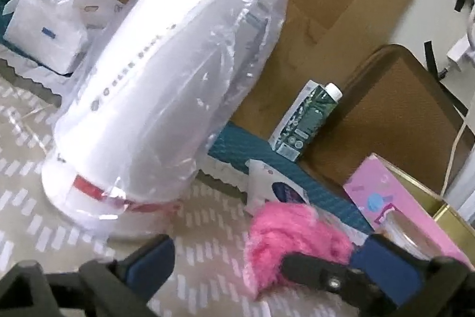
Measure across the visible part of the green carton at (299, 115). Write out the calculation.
Physical size: about 5.4 cm
Opposite edges: (289, 108), (319, 128)
Apparent size = sqrt((319 - 289)^2 + (128 - 108)^2) = 36 px
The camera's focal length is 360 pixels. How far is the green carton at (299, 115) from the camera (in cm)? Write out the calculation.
Depth = focal length * physical size / apparent size = 360 * 5.4 / 36 = 54.0 cm
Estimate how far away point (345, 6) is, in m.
0.501
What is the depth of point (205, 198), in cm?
26.4
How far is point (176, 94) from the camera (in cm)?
14.8
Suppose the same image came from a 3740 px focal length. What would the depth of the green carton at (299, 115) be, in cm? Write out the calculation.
Depth = focal length * physical size / apparent size = 3740 * 5.4 / 36 = 561.0 cm
